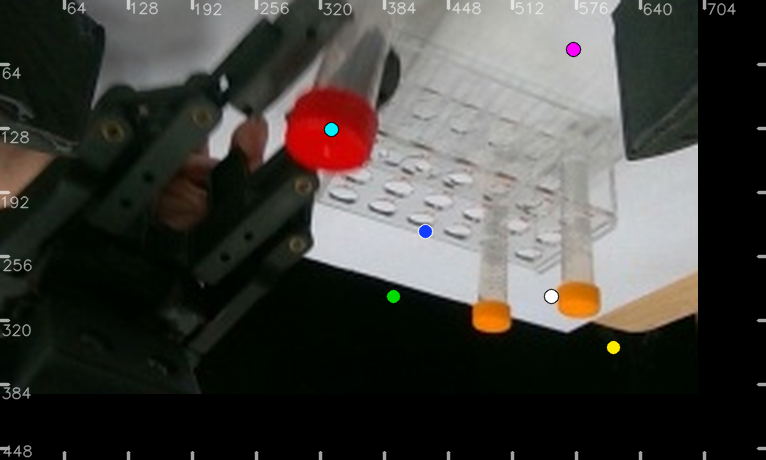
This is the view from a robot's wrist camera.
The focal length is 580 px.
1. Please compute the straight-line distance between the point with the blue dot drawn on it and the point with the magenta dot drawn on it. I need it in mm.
about 135 mm
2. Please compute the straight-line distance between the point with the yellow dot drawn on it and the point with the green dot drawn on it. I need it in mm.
about 677 mm
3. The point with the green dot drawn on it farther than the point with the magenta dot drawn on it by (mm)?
about 832 mm
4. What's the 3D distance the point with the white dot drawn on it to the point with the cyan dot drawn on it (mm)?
about 485 mm
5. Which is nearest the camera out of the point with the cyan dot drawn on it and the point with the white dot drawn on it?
the point with the cyan dot drawn on it
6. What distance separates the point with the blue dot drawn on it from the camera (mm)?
about 351 mm
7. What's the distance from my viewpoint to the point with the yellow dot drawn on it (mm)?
about 1429 mm
